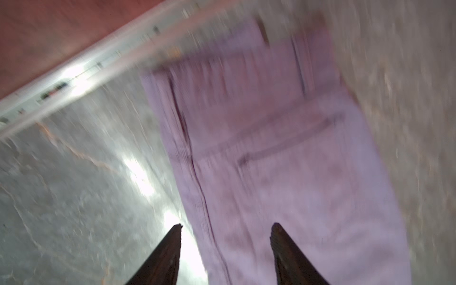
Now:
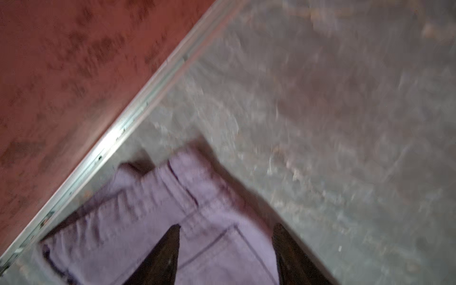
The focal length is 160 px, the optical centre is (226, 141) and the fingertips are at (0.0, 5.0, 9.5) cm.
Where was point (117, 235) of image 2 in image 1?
[243, 92]
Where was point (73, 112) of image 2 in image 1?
out of view
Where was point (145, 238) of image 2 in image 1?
[267, 104]
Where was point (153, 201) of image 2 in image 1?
[280, 70]
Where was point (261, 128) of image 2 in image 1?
[376, 38]
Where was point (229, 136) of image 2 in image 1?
[349, 35]
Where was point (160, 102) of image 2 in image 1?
out of view
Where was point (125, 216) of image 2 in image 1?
[252, 76]
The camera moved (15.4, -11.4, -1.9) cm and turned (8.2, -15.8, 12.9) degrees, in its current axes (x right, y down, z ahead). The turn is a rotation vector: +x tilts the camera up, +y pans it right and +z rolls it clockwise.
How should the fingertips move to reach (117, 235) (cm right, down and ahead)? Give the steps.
In image 1: (243, 92)
Lens distortion: small
Without the rotation = (243, 92) rotated by (-8.2, 15.8, -12.9) degrees = (279, 106)
Shift in x = 279 − 117 = 162 px
Pixels from centre = 279 − 226 = 53 px
Depth = (focal length × move right − pixels from centre × move ahead) ÷ shift = (160 × 15.4 − 53 × (-1.9)) ÷ 162 = (2464 − (-100.7)) ÷ 162 = 2564.7 ÷ 162 = 15.8 cm
Right of the camera ≈ -10.8 cm
Down from the camera ≈ 8.7 cm
From the fingertips = (right, down, depth) − fingertips = (-10.8, 8.7, 15.8) − (0.0, 5.0, 9.5) = (-10.8, 3.7, 6.3) cm
Between the fingers? no
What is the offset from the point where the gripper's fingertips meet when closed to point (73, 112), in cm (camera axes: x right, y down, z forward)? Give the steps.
In image 1: out of view, so can't triangulate
Depth ≈ 18.7 cm
Right of the camera ≈ -17.9 cm
Down from the camera ≈ -3.2 cm
From the fingertips = (right, down, depth) − fingertips = (-17.9, -3.2, 18.7) − (0.0, 5.0, 9.5) = (-17.9, -8.2, 9.2) cm
Between the fingers? no
